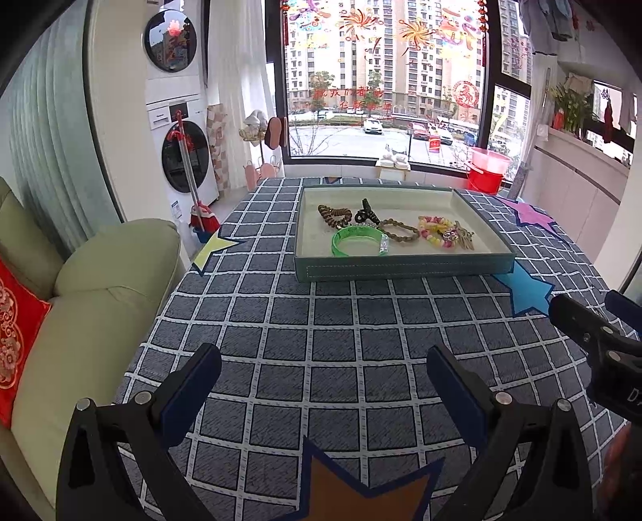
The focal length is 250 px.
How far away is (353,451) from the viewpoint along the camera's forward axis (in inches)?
5.56

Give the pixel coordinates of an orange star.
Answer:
(361, 493)

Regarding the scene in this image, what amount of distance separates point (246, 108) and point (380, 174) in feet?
3.974

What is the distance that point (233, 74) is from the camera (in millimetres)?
1355

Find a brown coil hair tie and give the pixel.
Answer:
(333, 213)

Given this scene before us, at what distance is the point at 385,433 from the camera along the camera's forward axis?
0.150 meters

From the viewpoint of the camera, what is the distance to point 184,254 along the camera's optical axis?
1.069m

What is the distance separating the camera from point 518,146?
150.7cm

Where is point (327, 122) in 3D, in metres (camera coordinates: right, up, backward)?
(0.031, 1.281, -1.806)

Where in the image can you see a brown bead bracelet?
(399, 231)

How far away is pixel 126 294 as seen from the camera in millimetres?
380

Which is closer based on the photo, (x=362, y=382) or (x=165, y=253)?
(x=362, y=382)

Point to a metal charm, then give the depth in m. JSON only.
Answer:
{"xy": [462, 237], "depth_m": 0.326}

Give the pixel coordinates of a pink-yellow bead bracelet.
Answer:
(435, 233)

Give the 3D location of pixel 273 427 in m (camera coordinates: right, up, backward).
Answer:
(-0.038, -0.114, -0.156)

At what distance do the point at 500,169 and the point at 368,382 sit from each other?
2.071m

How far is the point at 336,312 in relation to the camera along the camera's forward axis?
0.795 ft

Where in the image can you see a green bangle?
(355, 241)

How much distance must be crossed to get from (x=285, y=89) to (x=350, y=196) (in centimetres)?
185.5

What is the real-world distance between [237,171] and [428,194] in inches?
70.71

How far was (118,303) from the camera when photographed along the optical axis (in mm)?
359

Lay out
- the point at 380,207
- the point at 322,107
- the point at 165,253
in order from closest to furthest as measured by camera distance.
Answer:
the point at 380,207, the point at 165,253, the point at 322,107

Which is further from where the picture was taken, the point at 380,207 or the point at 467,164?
the point at 467,164
